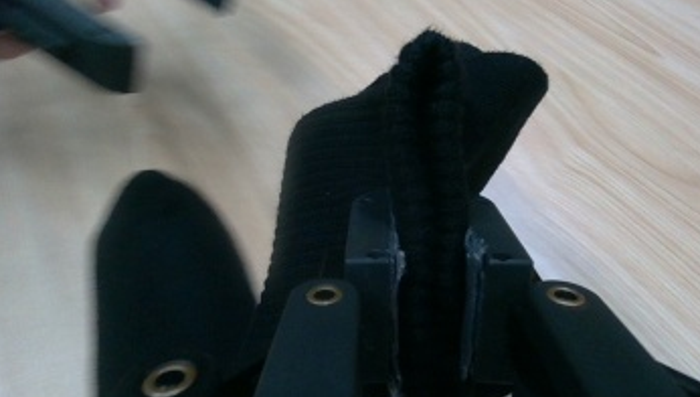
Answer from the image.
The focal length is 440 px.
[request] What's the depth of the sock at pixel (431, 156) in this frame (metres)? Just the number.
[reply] 0.087
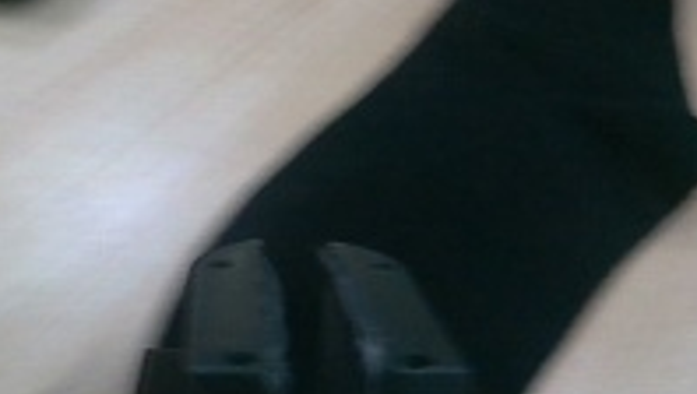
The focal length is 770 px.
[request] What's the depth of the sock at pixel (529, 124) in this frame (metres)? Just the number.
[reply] 0.219
